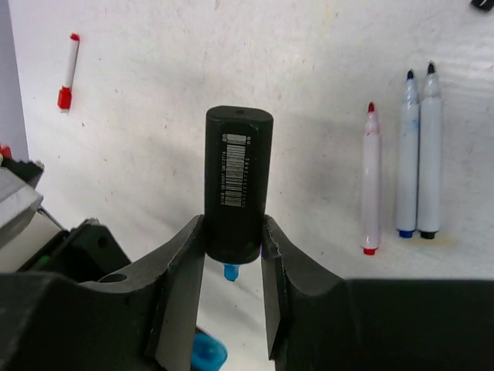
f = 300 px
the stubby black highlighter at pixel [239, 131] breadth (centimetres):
2.5
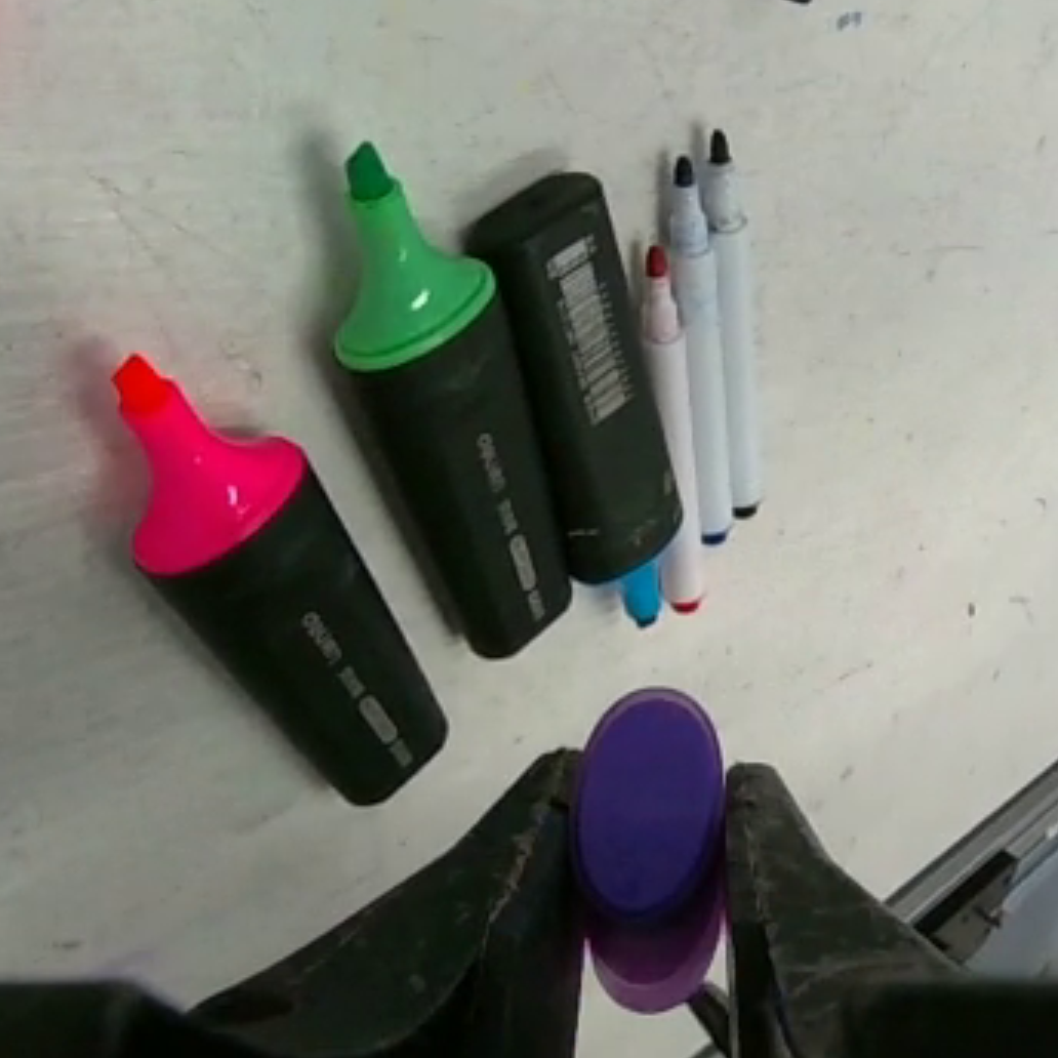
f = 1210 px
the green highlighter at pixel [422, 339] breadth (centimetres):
2.5
